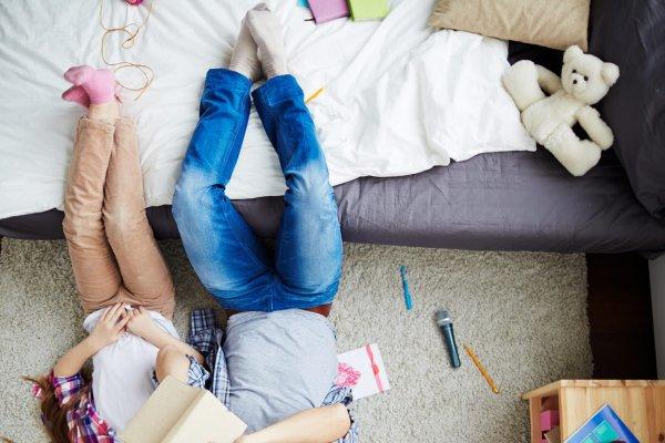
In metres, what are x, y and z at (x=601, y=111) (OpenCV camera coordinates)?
(0.64, -0.26, 1.41)

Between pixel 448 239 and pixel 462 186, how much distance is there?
0.45ft

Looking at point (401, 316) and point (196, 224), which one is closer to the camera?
point (196, 224)

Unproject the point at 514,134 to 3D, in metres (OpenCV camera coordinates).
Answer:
(0.44, -0.21, 1.41)

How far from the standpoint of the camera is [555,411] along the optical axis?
1.47 meters

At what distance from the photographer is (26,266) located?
179 cm

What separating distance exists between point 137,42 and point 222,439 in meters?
1.06

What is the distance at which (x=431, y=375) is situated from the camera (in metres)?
1.68

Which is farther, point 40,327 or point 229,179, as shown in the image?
point 40,327

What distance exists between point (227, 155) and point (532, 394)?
1017 millimetres

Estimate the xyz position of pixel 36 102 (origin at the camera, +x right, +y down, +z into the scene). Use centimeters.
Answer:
(-77, -31, 153)

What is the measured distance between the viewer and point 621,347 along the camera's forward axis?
1.69 meters

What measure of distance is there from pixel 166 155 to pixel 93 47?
0.38 m

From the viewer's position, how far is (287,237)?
1403 mm

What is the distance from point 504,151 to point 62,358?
1256 millimetres

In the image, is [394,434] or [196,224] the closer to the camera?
[196,224]

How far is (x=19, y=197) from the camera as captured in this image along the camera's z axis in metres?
1.46

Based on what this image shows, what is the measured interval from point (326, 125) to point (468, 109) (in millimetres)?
345

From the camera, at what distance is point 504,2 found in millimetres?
1412

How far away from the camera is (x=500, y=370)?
1.68 metres

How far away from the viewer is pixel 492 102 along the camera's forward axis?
1.42 m
